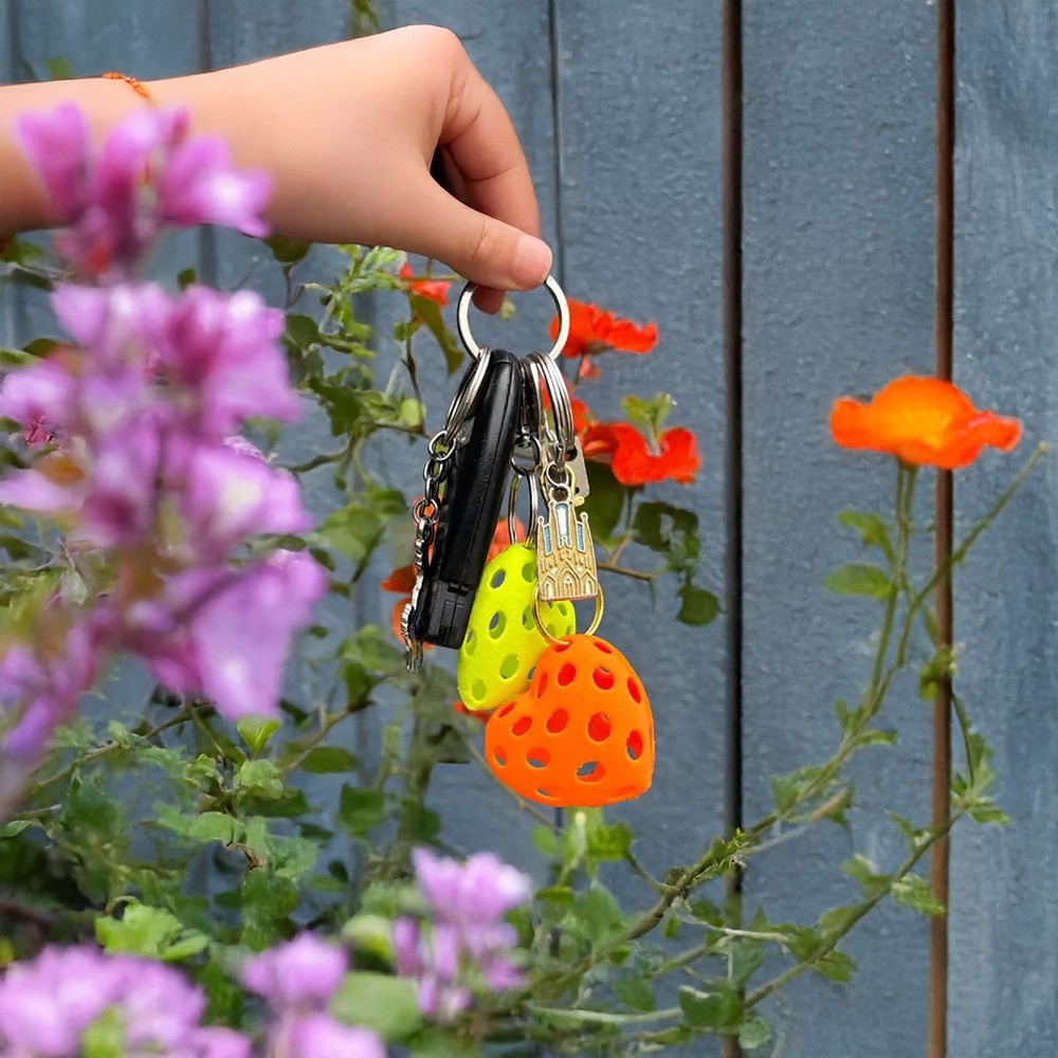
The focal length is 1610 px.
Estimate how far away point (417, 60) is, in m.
0.427
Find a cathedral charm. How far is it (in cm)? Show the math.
Pixel: (565, 553)
Endpoints: (560, 498), (569, 598)
Size in the image = sqrt((569 - 560)^2 + (598 - 498)^2) = 100 px
Actual size: about 2.4 cm
Distance from the camera = focal length * actual size / size in the image = 1610 * 2.4 / 100 = 38.6 cm
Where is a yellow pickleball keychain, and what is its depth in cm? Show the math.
Pixel: (507, 631)
Endpoints: (481, 709), (532, 550)
Size in the image = sqrt((532 - 481)^2 + (709 - 550)^2) = 167 px
Actual size: about 4.2 cm
Distance from the camera = focal length * actual size / size in the image = 1610 * 4.2 / 167 = 40.5 cm
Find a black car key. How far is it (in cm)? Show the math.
Pixel: (462, 505)
Endpoints: (412, 663), (500, 350)
Size in the image = sqrt((500 - 412)^2 + (663 - 350)^2) = 325 px
Actual size: about 8.0 cm
Distance from the camera = focal length * actual size / size in the image = 1610 * 8.0 / 325 = 39.6 cm
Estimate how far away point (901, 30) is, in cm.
54.2
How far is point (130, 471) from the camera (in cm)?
21.9
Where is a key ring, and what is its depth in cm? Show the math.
Pixel: (480, 350)
Endpoints: (456, 322), (568, 315)
Size in the image = sqrt((568 - 456)^2 + (322 - 315)^2) = 112 px
Actual size: about 2.9 cm
Distance from the camera = focal length * actual size / size in the image = 1610 * 2.9 / 112 = 41.7 cm
